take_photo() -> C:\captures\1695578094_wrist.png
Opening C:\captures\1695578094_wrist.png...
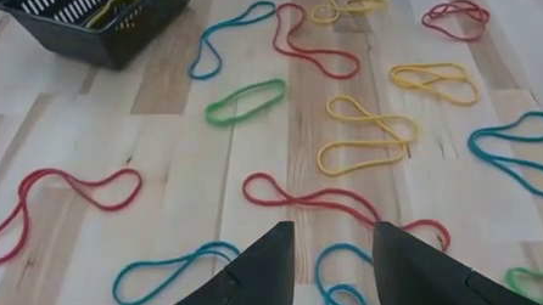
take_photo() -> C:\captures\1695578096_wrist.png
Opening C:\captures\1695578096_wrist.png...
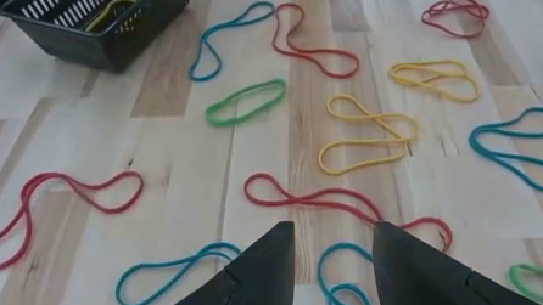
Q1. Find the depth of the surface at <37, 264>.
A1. Roughly 260 millimeters from the viewpoint.

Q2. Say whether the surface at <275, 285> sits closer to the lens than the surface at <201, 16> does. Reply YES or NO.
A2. YES

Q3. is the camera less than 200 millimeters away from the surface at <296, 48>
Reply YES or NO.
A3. NO

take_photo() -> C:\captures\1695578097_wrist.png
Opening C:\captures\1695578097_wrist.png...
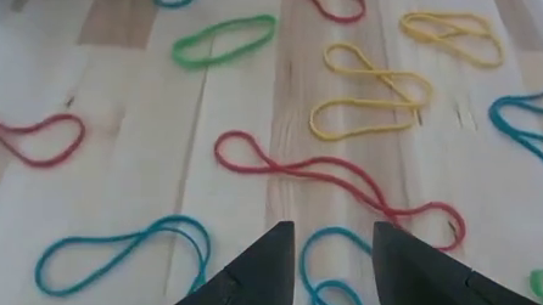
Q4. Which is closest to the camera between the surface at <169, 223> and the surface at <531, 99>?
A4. The nearer one is the surface at <169, 223>.

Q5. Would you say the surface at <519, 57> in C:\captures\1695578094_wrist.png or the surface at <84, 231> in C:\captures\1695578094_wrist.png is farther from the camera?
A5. The surface at <519, 57> in C:\captures\1695578094_wrist.png is the more distant one.

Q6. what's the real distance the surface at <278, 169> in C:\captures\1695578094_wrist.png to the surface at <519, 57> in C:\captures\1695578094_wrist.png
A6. That's roughly 264 millimeters.

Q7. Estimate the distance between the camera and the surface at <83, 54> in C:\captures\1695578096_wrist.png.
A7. The depth is 365 millimeters.

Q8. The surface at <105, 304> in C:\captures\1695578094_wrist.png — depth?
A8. Roughly 238 millimeters from the viewpoint.

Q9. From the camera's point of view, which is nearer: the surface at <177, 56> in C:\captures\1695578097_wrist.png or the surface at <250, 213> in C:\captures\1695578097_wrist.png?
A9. Closer: the surface at <250, 213> in C:\captures\1695578097_wrist.png

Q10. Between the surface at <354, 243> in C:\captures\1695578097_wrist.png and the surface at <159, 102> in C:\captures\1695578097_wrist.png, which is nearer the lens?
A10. The surface at <354, 243> in C:\captures\1695578097_wrist.png is closer to the camera.

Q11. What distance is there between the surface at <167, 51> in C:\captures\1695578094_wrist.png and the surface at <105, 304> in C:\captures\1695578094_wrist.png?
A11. ~244 millimeters

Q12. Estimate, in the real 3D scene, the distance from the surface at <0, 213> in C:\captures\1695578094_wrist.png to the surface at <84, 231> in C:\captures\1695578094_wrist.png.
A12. About 65 millimeters, straight-line.

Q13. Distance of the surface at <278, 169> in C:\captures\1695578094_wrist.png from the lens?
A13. I'd estimate 294 millimeters.

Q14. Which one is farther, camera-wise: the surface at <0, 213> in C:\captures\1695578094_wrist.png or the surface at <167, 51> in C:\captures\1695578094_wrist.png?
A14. The surface at <167, 51> in C:\captures\1695578094_wrist.png is the farther one.

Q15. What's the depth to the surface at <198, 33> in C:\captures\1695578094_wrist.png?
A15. The depth is 410 millimeters.

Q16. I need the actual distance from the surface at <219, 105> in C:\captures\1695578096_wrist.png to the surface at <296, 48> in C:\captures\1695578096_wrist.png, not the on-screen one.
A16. That's roughly 100 millimeters.

